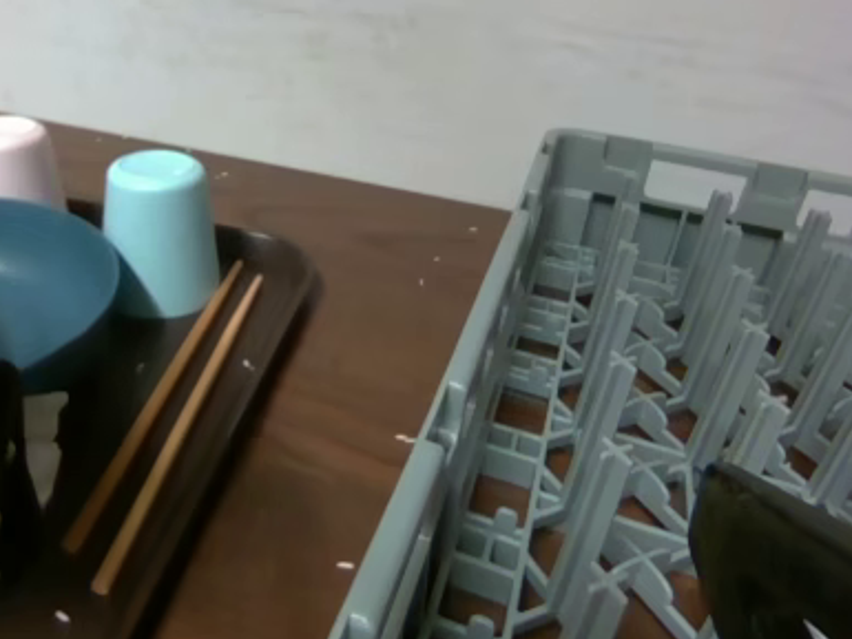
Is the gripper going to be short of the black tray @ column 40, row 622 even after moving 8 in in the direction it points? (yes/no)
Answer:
no
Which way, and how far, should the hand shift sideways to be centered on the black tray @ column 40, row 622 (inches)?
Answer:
Around 4 in to the left.
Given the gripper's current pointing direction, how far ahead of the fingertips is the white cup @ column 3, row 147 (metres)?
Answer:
I'd say 0.36 m.
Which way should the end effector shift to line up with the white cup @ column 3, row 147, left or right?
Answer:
Should be left.
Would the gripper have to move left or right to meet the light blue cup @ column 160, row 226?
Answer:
Left, judging by the image.
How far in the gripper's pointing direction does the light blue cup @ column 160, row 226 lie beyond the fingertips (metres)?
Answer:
Roughly 0.31 m.
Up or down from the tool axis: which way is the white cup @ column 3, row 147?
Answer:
For pointing at the white cup @ column 3, row 147, the required vertical shift in the gripper frame is down.
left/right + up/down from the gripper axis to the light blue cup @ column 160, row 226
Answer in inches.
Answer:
Move the gripper 4 in to the left and 3 in down.
